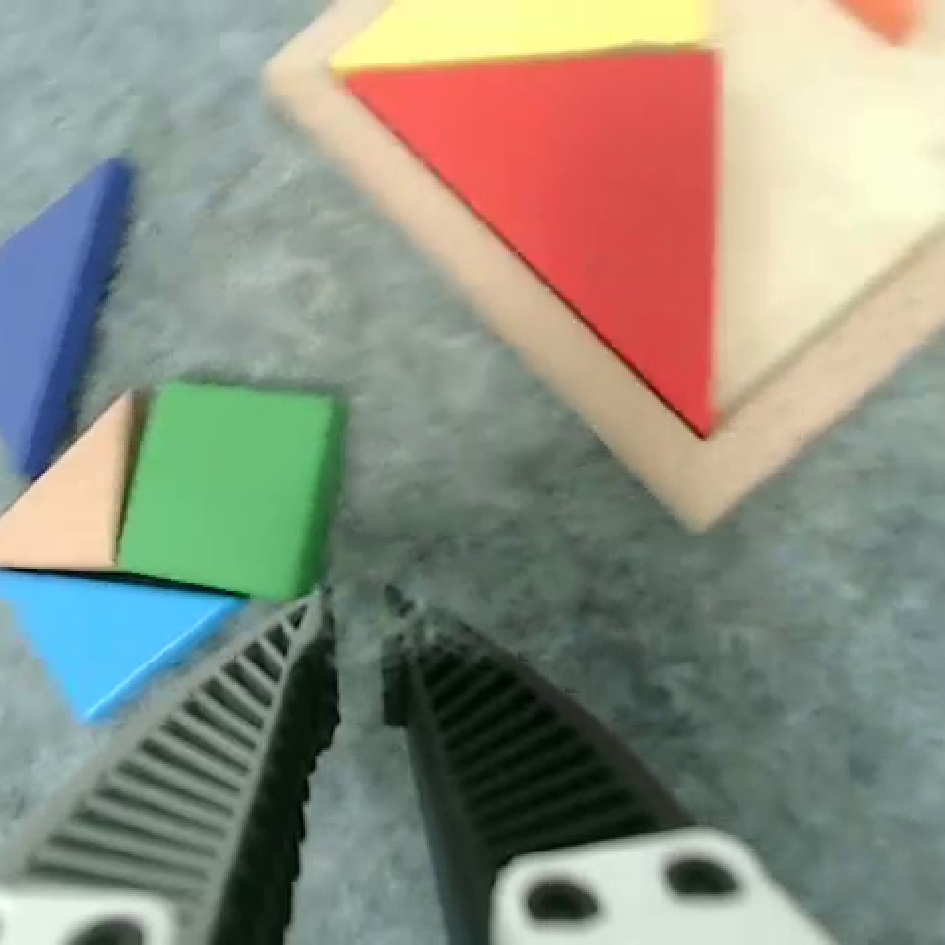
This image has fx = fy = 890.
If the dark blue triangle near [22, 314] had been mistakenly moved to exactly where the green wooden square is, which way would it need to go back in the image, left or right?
left
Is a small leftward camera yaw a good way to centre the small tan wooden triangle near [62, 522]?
yes
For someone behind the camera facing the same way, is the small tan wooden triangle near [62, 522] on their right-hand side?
no
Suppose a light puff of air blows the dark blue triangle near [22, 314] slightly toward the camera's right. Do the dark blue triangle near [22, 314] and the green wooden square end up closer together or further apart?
closer together
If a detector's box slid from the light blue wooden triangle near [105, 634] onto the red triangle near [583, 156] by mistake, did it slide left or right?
right
